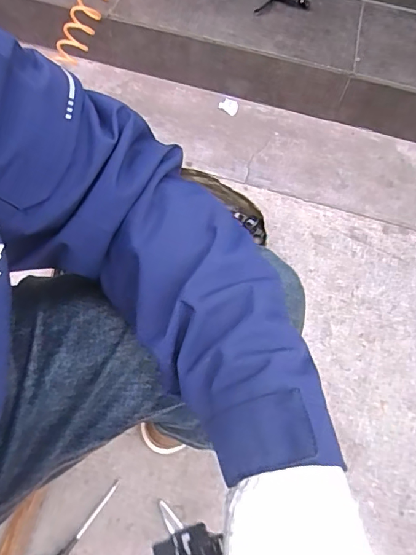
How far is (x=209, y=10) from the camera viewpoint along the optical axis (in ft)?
3.458

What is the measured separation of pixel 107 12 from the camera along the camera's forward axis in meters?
1.005

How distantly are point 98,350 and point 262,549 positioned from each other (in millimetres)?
202

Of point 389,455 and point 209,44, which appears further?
point 209,44

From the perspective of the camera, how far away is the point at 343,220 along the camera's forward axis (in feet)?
3.217

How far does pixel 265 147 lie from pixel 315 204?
0.187 m

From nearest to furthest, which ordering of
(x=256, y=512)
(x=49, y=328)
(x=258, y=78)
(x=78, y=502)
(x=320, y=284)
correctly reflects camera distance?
1. (x=256, y=512)
2. (x=49, y=328)
3. (x=78, y=502)
4. (x=320, y=284)
5. (x=258, y=78)

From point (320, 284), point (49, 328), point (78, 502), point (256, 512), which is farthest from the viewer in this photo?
point (320, 284)

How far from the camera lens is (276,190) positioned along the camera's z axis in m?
1.007

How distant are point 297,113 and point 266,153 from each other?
155 millimetres

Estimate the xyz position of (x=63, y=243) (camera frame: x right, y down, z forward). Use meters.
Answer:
(-0.103, -0.025, 0.313)

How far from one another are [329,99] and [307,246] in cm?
37.0

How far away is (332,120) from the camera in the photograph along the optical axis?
3.528ft

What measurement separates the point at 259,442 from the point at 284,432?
15mm

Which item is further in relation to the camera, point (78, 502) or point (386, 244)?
point (386, 244)

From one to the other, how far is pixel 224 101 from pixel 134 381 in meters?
0.900

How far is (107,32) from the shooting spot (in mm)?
1046

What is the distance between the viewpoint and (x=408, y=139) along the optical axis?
1.058m

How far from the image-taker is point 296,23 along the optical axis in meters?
0.991

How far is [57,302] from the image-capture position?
0.406 meters

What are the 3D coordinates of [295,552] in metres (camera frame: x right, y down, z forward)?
(0.042, 0.131, 0.240)

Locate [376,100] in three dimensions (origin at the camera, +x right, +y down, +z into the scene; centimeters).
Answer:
(38.4, -40.4, 98.2)

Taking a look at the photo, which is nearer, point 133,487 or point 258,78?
point 133,487
